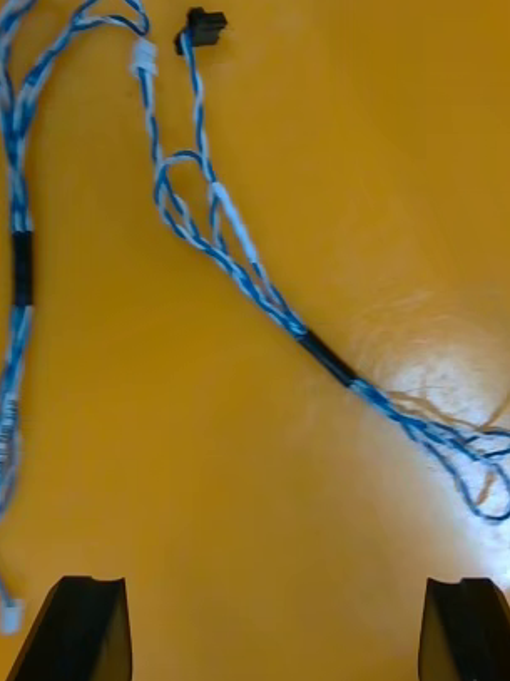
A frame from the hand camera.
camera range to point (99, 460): 19.0 centimetres.
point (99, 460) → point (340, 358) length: 7.3 centimetres.
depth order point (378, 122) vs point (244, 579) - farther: Point (244, 579).
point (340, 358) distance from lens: 18.8 centimetres.
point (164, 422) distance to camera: 18.9 centimetres.
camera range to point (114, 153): 16.9 centimetres.
